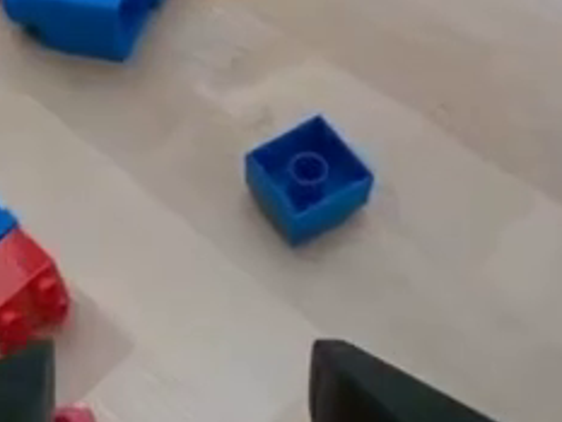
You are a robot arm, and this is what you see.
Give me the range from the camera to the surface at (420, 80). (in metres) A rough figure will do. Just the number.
0.33
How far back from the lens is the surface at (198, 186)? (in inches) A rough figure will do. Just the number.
12
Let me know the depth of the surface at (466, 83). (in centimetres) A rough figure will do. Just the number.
33
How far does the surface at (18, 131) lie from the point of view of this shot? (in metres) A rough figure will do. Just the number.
0.31
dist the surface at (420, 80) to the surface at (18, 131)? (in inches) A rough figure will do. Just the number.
6
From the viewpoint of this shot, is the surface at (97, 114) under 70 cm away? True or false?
True
